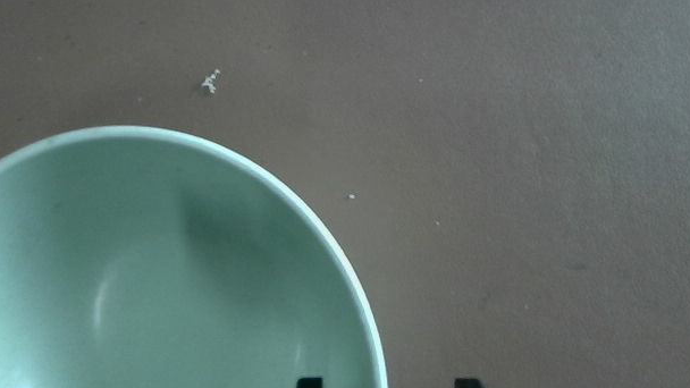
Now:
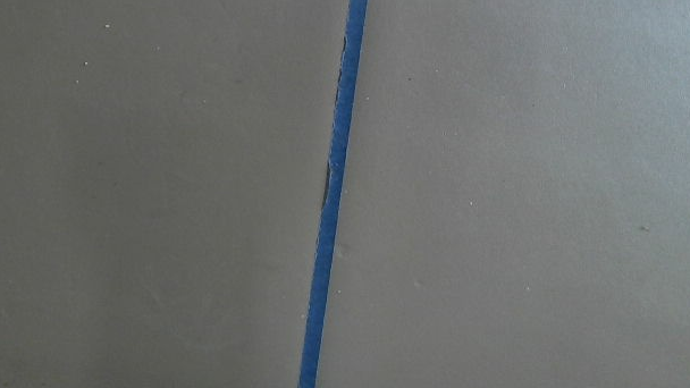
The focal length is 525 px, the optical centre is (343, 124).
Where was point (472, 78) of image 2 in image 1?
out of view
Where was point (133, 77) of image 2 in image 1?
[401, 276]
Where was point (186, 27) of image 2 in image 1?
[481, 185]
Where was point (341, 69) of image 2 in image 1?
out of view
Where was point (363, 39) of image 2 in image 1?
out of view
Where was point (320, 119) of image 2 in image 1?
out of view
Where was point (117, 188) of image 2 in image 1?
out of view
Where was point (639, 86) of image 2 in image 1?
out of view
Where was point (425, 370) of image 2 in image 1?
out of view
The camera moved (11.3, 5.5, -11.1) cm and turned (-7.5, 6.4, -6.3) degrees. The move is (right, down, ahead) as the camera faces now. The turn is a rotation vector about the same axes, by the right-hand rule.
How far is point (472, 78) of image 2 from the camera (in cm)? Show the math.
Match in image 1: out of view, so can't triangulate
Depth by eye ~ 29.9 cm
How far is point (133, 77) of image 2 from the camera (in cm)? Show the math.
Match in image 1: (401, 276)
Lens distortion: small
Without the rotation = (401, 276) rotated by (7.5, -6.4, 6.3) degrees = (329, 205)
Parallax in x = 329 - 133 = 196 px
Pixels from centre = 329 - 343 = -14 px
Depth = (focal length * move right - pixels from centre * move ahead) / parallax = (525 * 11.3 - (-14) * (-11.1)) / 196 = (5932.5 - 155.4) / 196 = 5777.1 / 196 = 29.5 cm
